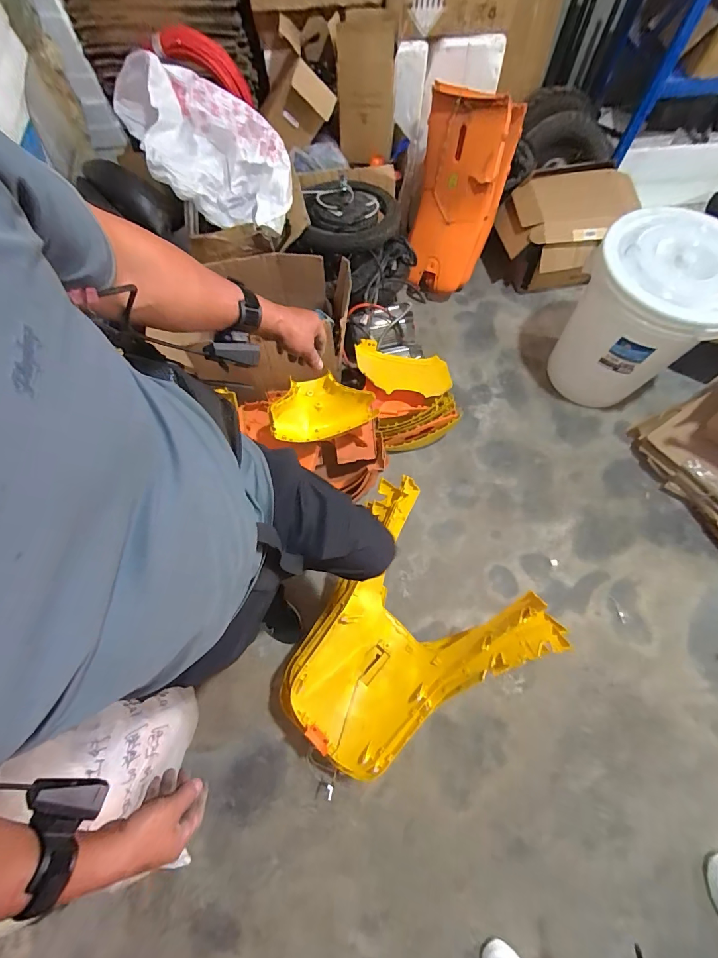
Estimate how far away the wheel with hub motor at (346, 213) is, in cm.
133.9
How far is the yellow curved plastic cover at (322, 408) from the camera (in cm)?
112.1
